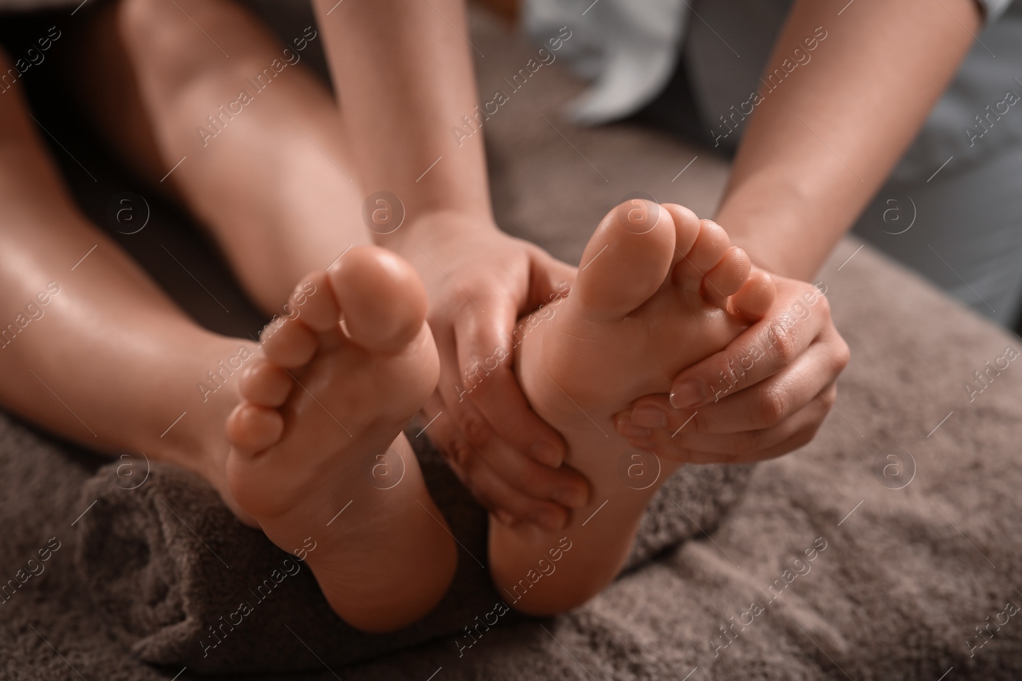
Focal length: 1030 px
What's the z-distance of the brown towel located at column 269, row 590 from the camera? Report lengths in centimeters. 58.3 cm
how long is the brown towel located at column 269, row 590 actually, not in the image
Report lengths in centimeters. 36.0 cm
